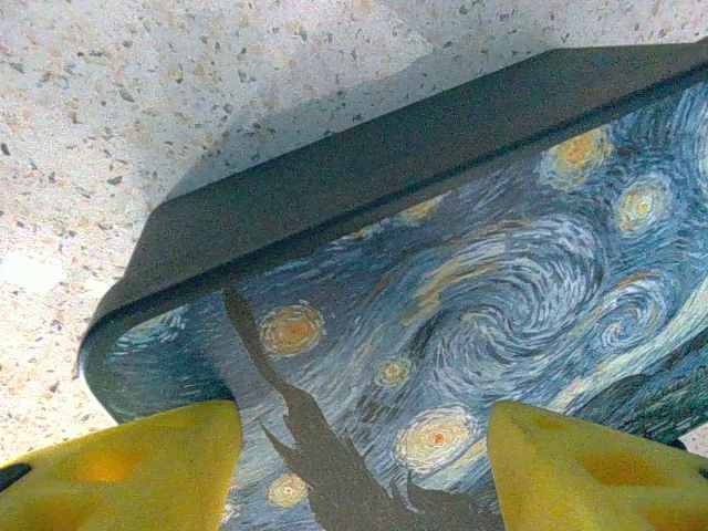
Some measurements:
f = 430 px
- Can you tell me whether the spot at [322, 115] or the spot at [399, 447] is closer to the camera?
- the spot at [399, 447]
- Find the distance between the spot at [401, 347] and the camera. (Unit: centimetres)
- The camera is 9.9 cm from the spot at [401, 347].
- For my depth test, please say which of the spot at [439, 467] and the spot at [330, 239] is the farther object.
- the spot at [439, 467]
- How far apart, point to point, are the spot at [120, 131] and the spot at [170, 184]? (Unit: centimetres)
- 2.1 cm or so.
